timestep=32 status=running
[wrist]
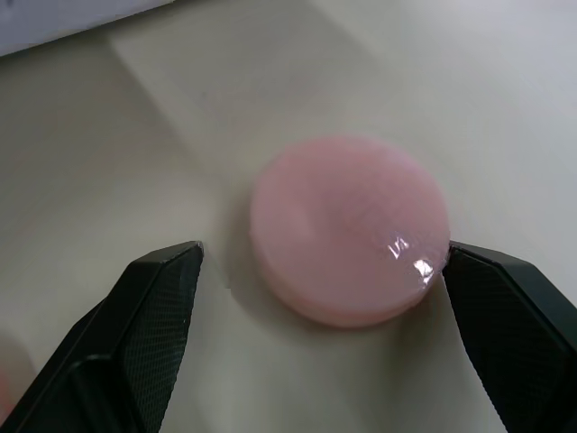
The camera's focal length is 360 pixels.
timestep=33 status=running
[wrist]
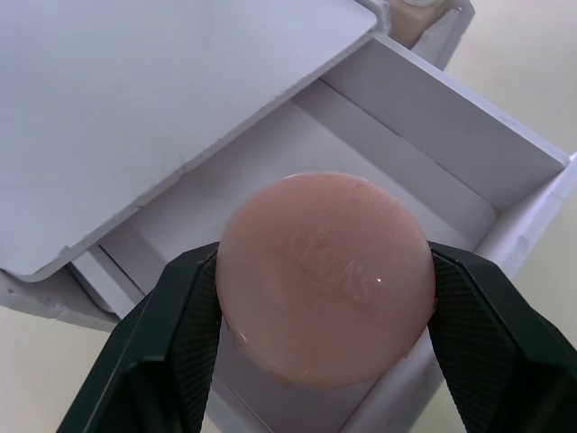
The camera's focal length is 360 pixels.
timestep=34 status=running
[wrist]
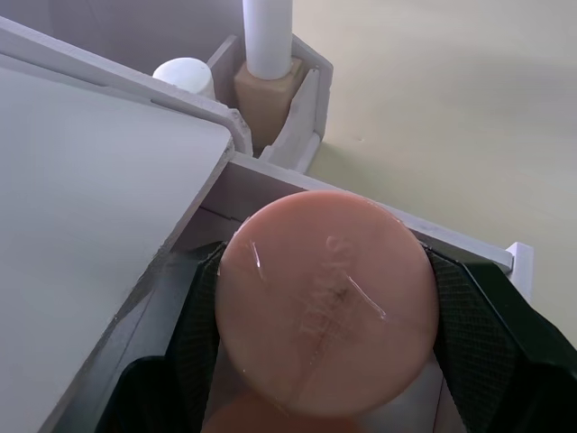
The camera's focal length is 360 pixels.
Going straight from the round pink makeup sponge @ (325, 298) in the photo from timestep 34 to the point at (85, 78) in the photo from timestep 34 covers 4.2in.
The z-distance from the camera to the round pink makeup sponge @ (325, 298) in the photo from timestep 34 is 3.1in.
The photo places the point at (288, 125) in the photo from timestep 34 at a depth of 7.6in.
